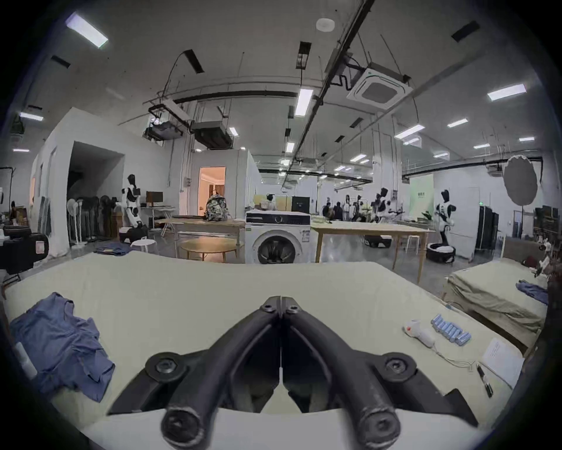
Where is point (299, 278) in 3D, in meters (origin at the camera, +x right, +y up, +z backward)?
(0.090, -0.259, -0.778)

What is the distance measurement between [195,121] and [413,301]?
733.2cm

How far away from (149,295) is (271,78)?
4859mm

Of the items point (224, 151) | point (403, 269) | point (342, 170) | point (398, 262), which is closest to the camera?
point (403, 269)

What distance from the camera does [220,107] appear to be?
222.77 inches

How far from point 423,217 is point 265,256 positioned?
4.642 m

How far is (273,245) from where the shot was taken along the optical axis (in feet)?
4.949

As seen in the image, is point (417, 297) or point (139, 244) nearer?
point (417, 297)

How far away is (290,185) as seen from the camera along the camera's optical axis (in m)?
8.547

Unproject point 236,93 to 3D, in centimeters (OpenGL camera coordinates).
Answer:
(-108.0, 319.0, -313.9)

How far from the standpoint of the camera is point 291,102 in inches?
216.38

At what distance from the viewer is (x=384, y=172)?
18.206ft

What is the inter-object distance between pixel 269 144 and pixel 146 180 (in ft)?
21.119

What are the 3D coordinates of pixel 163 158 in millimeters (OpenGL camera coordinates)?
(-4378, 2484, -4873)

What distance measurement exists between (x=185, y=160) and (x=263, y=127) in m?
4.617

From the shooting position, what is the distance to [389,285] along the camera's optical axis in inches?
26.06

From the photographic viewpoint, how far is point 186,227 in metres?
1.532

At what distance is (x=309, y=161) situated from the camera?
327.30 inches

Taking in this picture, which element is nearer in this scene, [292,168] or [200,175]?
[200,175]

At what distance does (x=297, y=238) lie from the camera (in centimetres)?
147.0

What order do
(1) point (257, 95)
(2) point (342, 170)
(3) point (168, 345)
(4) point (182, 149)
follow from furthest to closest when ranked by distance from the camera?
(2) point (342, 170)
(4) point (182, 149)
(1) point (257, 95)
(3) point (168, 345)

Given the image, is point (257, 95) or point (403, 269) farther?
point (257, 95)

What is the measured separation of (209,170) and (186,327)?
6.937 meters
